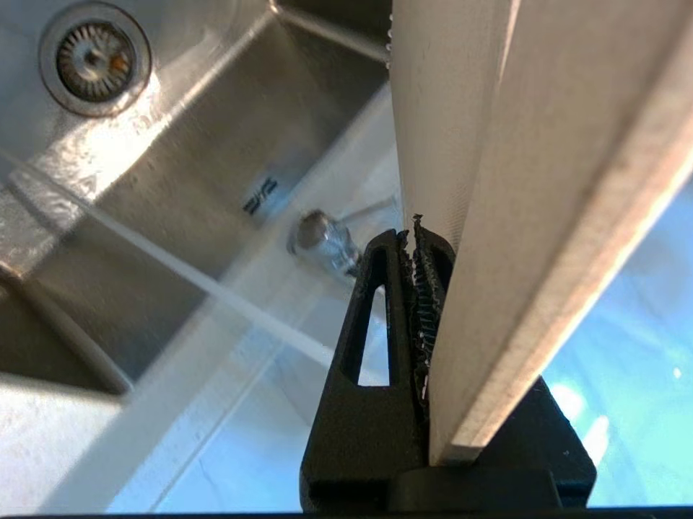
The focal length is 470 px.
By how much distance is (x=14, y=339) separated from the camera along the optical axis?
442 mm

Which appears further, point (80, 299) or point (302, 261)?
point (302, 261)

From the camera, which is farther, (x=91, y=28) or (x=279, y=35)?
(x=279, y=35)

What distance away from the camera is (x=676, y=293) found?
57.2cm

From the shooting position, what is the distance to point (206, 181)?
0.555 metres

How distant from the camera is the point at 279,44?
0.621 metres

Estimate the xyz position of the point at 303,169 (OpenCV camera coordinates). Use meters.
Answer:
(-0.049, -0.104, 0.549)

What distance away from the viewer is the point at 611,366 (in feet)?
1.781

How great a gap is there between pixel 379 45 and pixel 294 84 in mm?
122

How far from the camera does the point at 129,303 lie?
20.18 inches

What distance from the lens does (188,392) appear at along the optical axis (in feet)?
1.767

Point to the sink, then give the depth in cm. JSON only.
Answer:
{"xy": [211, 136], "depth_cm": 57.7}

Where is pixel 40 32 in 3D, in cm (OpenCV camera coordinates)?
(-27.5, -20.4, 43.2)

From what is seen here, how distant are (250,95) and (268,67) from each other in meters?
0.049

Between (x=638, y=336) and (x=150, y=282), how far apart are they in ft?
1.900

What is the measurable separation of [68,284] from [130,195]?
0.391 feet

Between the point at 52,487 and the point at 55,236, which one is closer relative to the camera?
the point at 52,487

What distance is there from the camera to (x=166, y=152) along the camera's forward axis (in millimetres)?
574
